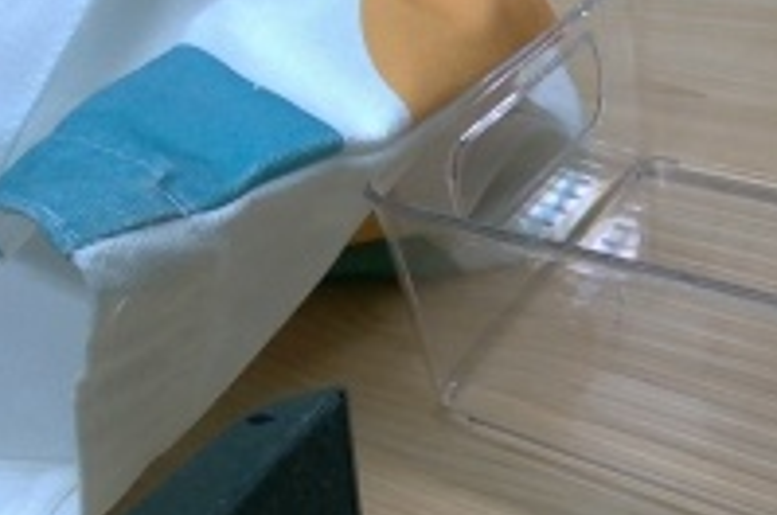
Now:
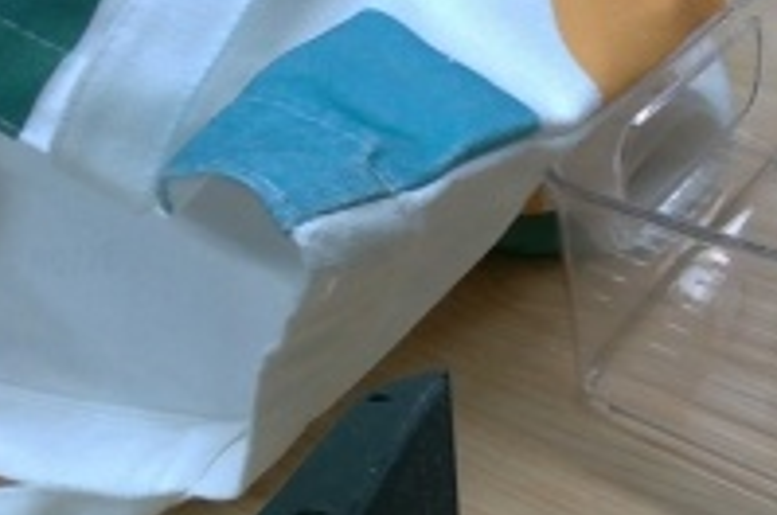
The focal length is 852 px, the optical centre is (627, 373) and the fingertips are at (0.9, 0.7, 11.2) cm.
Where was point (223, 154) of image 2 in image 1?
[9, 188]
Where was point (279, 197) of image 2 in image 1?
[58, 223]
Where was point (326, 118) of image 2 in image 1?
[121, 148]
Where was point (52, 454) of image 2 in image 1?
out of view
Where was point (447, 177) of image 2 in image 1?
[245, 197]
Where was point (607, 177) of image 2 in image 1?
[440, 193]
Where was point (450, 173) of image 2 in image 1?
[250, 193]
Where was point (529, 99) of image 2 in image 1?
[333, 120]
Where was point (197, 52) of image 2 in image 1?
[14, 98]
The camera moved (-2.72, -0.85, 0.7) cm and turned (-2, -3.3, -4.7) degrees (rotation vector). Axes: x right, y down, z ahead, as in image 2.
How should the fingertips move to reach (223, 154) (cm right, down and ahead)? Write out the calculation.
Match in image 1: (9, 188)
Lens distortion: small
With the camera's turn undone = (9, 188) rotated by (2, 3.3, 4.7) degrees = (93, 118)
Disparity in x = 93 - 223 = -130 px
Pixels from centre = 93 - 627 = -534 px
Depth = (focal length * move right - pixels from centre * move ahead) / disparity = (852 * (-2.72) - (-534) * 0.7) / (-130) = (-2317.44 - (-373.8)) / (-130) = -1943.64 / (-130) = 15.0 cm
Right of the camera = (x - centre x) * depth / focal length = (223 - 627) * 15.0 / 852 = -7.1 cm
Down from the camera = (y - centre y) * depth / focal length = (154 - 373) * 15.0 / 852 = -3.9 cm
Offset = (right, down, depth) - fingertips = (-7.1, -3.9, 15.0) - (0.9, 0.7, 11.2) = (-8.0, -4.6, 3.8) cm
Between the fingers? no
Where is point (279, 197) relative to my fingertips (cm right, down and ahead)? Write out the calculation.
Match in image 1: (58, 223)
Lens distortion: small
With the camera's turn undone = (58, 223) rotated by (2, 3.3, 4.7) degrees = (137, 155)
Disparity in x = 137 - 279 = -142 px
Pixels from centre = 137 - 627 = -490 px
Depth = (focal length * move right - pixels from centre * move ahead) / disparity = (852 * (-2.72) - (-490) * 0.7) / (-142) = (-2317.44 - (-343)) / (-142) = -1974.44 / (-142) = 13.9 cm
Right of the camera = (x - centre x) * depth / focal length = (279 - 627) * 13.9 / 852 = -5.7 cm
Down from the camera = (y - centre y) * depth / focal length = (197 - 373) * 13.9 / 852 = -2.9 cm
Offset = (right, down, depth) - fingertips = (-5.7, -2.9, 13.9) - (0.9, 0.7, 11.2) = (-6.6, -3.6, 2.7) cm
Between the fingers? no
